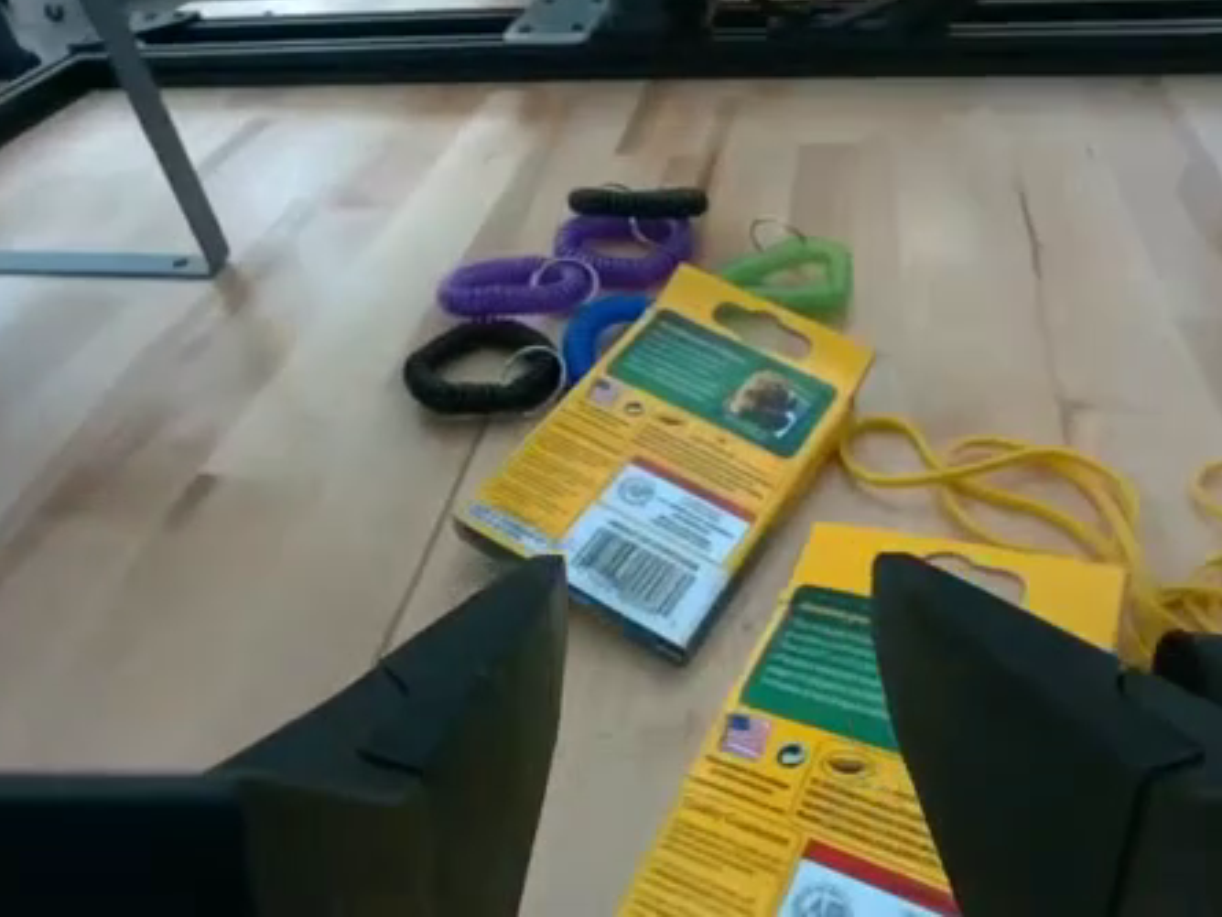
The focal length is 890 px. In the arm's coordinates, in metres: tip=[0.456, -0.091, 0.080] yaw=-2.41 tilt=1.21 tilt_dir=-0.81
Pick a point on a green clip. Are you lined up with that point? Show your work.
Green clip: pixel (786, 275)
Where the gripper would land if lowered vertically: (726, 863)
Offset right in the image ≈ 0.036 m
Offset up in the image ≈ 0.215 m
Image right, in the arm's axes = (cos(yaw), sin(yaw)) = (cos(-2.41), sin(-2.41)) = (-0.744, -0.668)
Image up, in the arm's axes = (-sin(yaw), cos(yaw)) = (0.668, -0.744)
Move = offset right × image right + offset up × image up = 0.036 × (-0.744, -0.668) + 0.215 × (0.668, -0.744) = (0.117, -0.184) m
Target = tip + move = (0.456, -0.091) + (0.117, -0.184) = (0.573, -0.275) m
Distance to move = √(0.117² + (-0.184)²) = 0.218 m
Lined up (within 0.02 m)? 0.218 ≥ 0.02, so no
